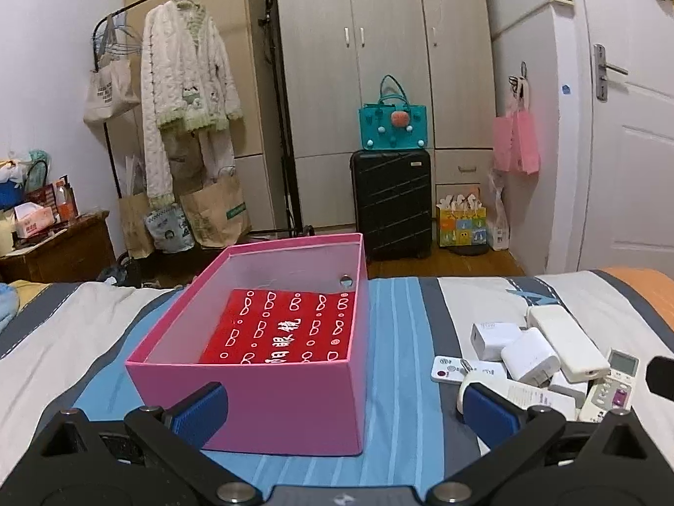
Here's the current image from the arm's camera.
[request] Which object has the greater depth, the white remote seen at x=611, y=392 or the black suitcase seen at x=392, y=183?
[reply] The black suitcase, it's more distant.
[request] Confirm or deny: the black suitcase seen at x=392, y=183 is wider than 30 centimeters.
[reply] Yes
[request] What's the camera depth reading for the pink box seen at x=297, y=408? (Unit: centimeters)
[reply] Looks like 28.6 centimeters.
